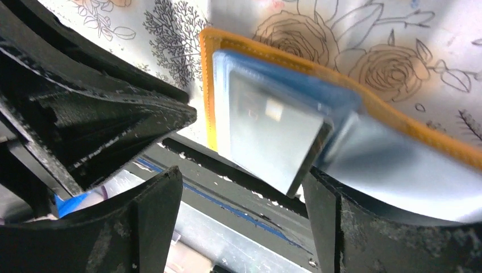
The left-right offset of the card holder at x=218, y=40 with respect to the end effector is 1 centimeter left.
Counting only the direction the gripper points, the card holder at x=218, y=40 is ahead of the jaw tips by 4 centimeters.
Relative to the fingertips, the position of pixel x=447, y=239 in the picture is lower.
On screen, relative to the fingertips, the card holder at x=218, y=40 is higher.
